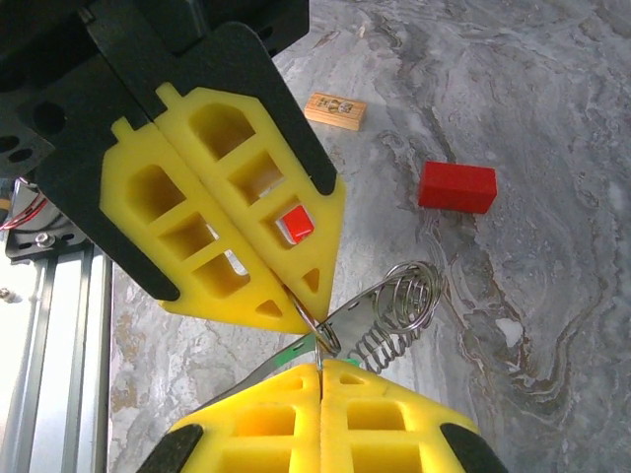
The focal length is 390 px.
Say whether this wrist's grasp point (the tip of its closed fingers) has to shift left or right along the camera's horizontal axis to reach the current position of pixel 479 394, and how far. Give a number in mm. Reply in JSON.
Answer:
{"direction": "right", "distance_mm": 110}

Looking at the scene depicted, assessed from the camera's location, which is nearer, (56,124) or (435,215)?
(56,124)

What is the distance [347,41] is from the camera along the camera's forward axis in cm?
48.9

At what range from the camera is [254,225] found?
0.279ft

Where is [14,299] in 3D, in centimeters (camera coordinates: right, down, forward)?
(-24.5, 5.0, 30.8)

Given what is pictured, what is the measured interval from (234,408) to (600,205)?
0.390 metres

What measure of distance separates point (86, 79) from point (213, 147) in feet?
0.085

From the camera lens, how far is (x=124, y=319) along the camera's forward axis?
297 mm

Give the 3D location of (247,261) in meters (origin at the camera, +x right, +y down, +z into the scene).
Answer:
(-0.016, 0.006, 0.088)

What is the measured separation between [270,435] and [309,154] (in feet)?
0.186

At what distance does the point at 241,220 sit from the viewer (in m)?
0.084

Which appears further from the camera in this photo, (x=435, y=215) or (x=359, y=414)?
(x=435, y=215)

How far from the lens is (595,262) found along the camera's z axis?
0.313 metres

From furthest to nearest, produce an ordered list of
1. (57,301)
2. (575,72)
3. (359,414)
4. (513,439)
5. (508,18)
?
(508,18) > (575,72) > (57,301) > (513,439) > (359,414)

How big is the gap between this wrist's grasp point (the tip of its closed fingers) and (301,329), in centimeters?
1.4

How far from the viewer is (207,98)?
0.075 metres

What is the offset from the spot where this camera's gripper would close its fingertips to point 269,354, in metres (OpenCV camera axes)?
(-0.035, 0.050, 0.187)

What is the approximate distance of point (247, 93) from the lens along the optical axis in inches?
2.99

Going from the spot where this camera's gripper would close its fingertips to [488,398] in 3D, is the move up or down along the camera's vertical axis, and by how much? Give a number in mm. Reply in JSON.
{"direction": "down", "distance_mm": 75}

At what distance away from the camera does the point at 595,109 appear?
0.411 m

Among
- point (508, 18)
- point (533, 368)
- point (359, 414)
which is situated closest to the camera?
point (359, 414)

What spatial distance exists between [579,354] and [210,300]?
291 millimetres

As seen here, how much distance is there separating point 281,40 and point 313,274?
78 mm

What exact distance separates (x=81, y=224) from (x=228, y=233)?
0.097 feet

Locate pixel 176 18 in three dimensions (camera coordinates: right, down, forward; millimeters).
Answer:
(-26, -40, 70)

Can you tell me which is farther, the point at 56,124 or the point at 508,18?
the point at 508,18

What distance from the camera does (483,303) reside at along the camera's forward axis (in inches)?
11.69
